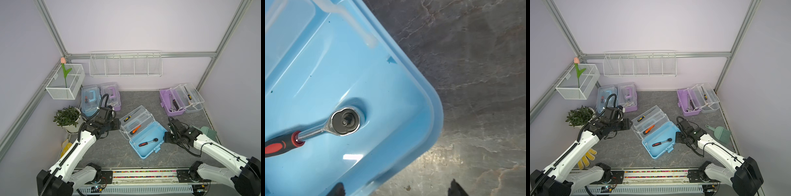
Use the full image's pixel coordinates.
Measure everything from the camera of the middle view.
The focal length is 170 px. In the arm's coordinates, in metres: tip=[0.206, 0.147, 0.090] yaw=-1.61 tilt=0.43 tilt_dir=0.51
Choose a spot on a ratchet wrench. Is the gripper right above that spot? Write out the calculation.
Ratchet wrench: pixel (311, 132)
Spot straight below the gripper: (413, 144)
Error right in the image ~ -0.115 m
Error up in the image ~ 0.005 m
Image right, in the arm's axes = (cos(yaw), sin(yaw)) = (cos(-1.61), sin(-1.61)) = (-0.039, -0.999)
Image up, in the arm's axes = (-sin(yaw), cos(yaw)) = (0.999, -0.039)
Move = error right * image right + error up * image up = -0.115 * (-0.039, -0.999) + 0.005 * (0.999, -0.039) = (0.009, 0.115) m
New position = tip + move = (0.206, 0.147) + (0.009, 0.115) = (0.215, 0.262) m
Length of the move = sqrt(0.009**2 + 0.115**2) = 0.115 m
Lined up (within 0.02 m)? 0.115 >= 0.02, so no
